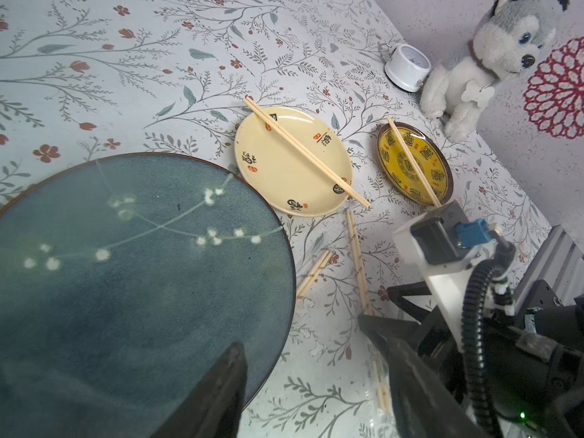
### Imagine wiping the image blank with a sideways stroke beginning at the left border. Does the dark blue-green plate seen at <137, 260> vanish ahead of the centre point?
yes

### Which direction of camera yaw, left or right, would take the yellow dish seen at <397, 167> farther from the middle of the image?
left

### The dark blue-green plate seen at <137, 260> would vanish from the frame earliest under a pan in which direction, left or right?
right

